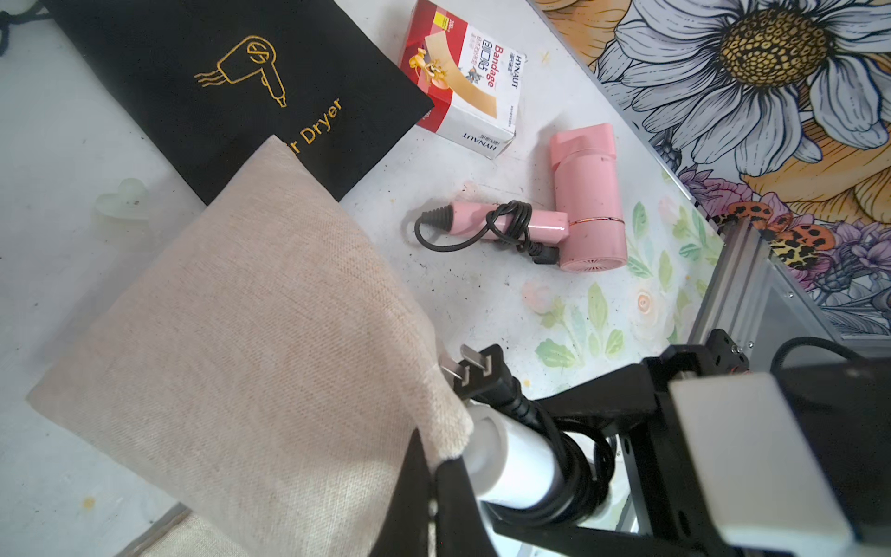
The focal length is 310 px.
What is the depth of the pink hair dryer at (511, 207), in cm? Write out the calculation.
Real span ≈ 21.4 cm
Edge pixels: (418, 218), (619, 195)
Span in the image = √((619 − 418)² + (218 − 195)²) = 202 px
Distance = focal length × real span / span in the image = 310 × 21.4 / 202 = 32.8 cm
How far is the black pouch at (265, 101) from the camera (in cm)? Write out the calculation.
Real span ≈ 25.4 cm
Edge pixels: (119, 101), (431, 101)
Span in the image = 431 − 119 = 312 px
Distance = focal length × real span / span in the image = 310 × 25.4 / 312 = 25.2 cm
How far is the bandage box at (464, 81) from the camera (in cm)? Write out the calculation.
Real span ≈ 12.9 cm
Edge pixels: (404, 53), (518, 107)
Span in the image = √((518 − 404)² + (107 − 53)²) = 126 px
Distance = focal length × real span / span in the image = 310 × 12.9 / 126 = 31.7 cm
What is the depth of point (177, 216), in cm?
25.1
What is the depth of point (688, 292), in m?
0.442
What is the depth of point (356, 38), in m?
0.291
